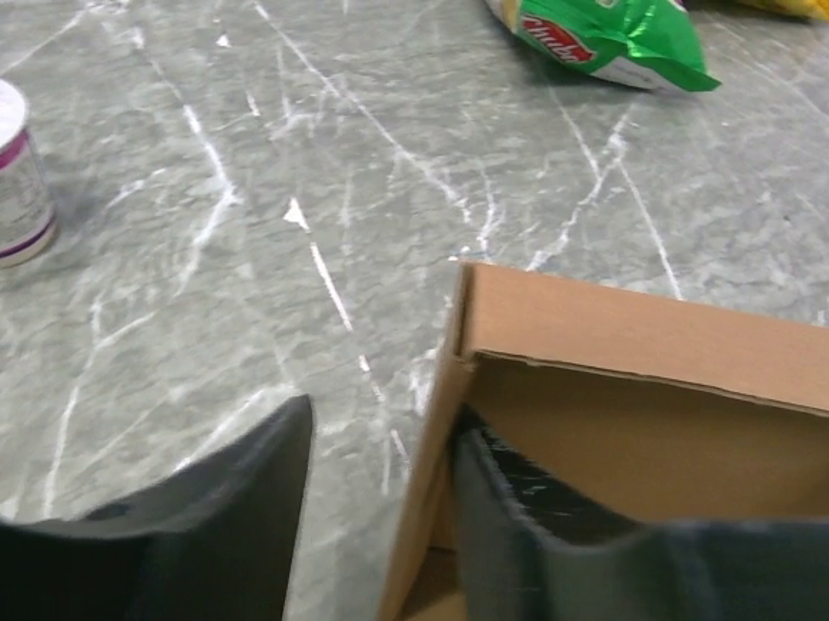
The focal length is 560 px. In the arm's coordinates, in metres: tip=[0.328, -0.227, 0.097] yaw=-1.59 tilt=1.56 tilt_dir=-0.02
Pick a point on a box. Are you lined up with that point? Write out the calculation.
Box: pixel (675, 408)
Spot straight below the gripper: (359, 528)
Gap right in the image ≈ 0.071 m
Gap up in the image ≈ -0.006 m, ignoring height (the point only appears above the landing spot because of the viewpoint)
Image right, in the arm's axes = (cos(yaw), sin(yaw)) = (cos(-1.59), sin(-1.59)) = (-0.019, -1.000)
Image up, in the arm's axes = (-sin(yaw), cos(yaw)) = (1.000, -0.019)
Move = gap right × image right + gap up × image up = 0.071 × (-0.019, -1.000) + (-0.006) × (1.000, -0.019) = (-0.007, -0.071) m
New position = tip + move = (0.328, -0.227) + (-0.007, -0.071) = (0.321, -0.298) m
Distance to move = √((-0.007)² + (-0.071)²) = 0.071 m
Lined up (within 0.02 m)? 0.071 ≥ 0.02, so no
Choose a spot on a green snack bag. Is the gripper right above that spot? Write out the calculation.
Green snack bag: pixel (639, 43)
Spot straight below the gripper: (359, 528)
Gap right in the image ≈ 0.172 m
Gap up in the image ≈ 0.330 m
Image right, in the arm's axes = (cos(yaw), sin(yaw)) = (cos(-1.59), sin(-1.59)) = (-0.019, -1.000)
Image up, in the arm's axes = (-sin(yaw), cos(yaw)) = (1.000, -0.019)
Move = gap right × image right + gap up × image up = 0.172 × (-0.019, -1.000) + 0.330 × (1.000, -0.019) = (0.327, -0.178) m
New position = tip + move = (0.328, -0.227) + (0.327, -0.178) = (0.655, -0.405) m
Distance to move = √(0.327² + (-0.178)²) = 0.372 m
Lined up (within 0.02 m)? 0.372 ≥ 0.02, so no
